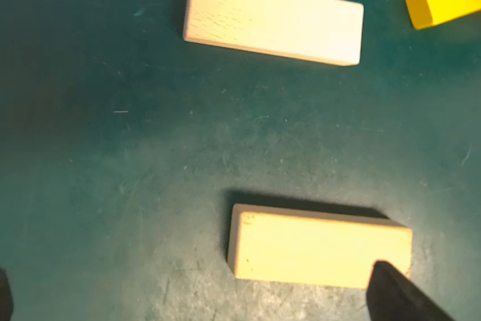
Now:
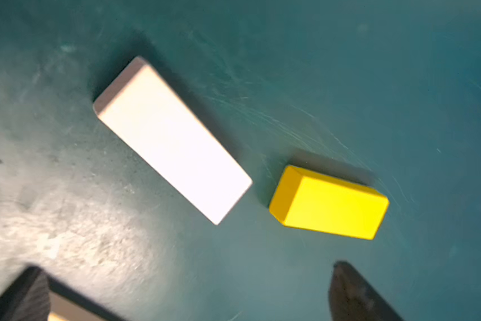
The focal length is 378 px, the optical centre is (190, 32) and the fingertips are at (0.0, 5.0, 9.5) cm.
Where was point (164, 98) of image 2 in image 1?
out of view
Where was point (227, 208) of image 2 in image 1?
[358, 45]
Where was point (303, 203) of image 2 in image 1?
out of view
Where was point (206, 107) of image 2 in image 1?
out of view
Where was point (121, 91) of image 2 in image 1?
[189, 9]
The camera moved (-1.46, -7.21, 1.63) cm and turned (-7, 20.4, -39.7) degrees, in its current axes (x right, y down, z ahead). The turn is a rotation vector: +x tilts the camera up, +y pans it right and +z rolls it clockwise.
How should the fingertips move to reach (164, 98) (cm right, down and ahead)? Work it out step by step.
Same point in image 1: out of view, so can't triangulate
Depth by eye: about 15.8 cm
Right of the camera: about -1.1 cm
Down from the camera: about 2.6 cm
From the fingertips = (right, down, depth) - fingertips = (-1.1, 2.6, 15.8) - (0.0, 5.0, 9.5) = (-1.1, -2.4, 6.3) cm
If I closed now, would that point be between the fingertips? no
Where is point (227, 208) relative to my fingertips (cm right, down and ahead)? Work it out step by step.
Same point in image 1: (358, 45)
Lens distortion: small
Without the rotation = (358, 45) rotated by (7, -20.4, 39.7) degrees = (195, 55)
Disparity in y = 55 - 208 = -153 px
Pixels from centre = 55 - 32 = 23 px
Depth = (focal length * move down - pixels from centre * move ahead) / disparity = (378 * (-7.21) - 23 * 1.63) / (-153) = (-2725.38 - 37.49) / (-153) = -2762.87 / (-153) = 18.1 cm
Right of the camera: about 1.8 cm
Down from the camera: about 7.9 cm
From the fingertips = (right, down, depth) - fingertips = (1.8, 7.9, 18.1) - (0.0, 5.0, 9.5) = (1.8, 2.9, 8.6) cm
If I closed now, would that point be between the fingertips? no
